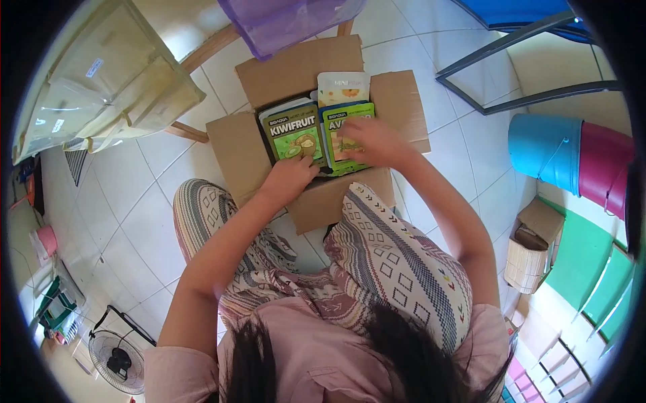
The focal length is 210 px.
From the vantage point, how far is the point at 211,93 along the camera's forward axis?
42.3cm

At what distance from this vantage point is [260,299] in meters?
0.39

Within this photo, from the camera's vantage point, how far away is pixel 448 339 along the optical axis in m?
0.14

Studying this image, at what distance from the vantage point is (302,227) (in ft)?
1.56

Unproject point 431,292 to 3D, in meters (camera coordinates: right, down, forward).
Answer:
(0.106, 0.083, 0.174)

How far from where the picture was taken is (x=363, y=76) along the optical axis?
366 millimetres

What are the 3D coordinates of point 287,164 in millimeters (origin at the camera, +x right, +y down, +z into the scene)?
(-71, -85, 386)

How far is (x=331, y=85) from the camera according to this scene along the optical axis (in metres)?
0.37

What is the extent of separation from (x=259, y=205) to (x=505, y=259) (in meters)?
1.22

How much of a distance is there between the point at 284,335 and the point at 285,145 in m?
0.35

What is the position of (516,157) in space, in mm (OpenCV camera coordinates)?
(853, -229, 597)

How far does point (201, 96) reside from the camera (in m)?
0.27

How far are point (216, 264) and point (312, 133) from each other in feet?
1.04

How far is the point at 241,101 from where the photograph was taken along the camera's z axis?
43.1 centimetres

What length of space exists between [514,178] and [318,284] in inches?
37.33

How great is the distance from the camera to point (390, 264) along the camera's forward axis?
0.23 meters
